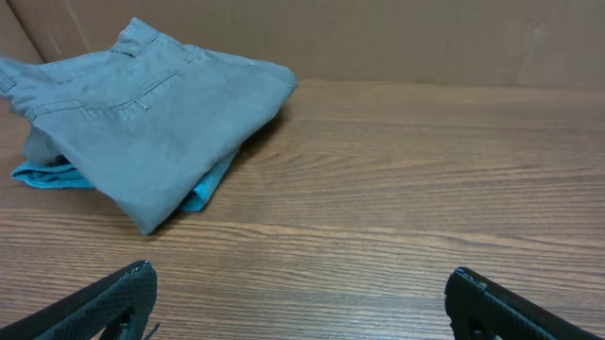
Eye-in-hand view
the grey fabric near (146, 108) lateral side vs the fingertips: left
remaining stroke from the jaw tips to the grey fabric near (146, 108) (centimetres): 26.4
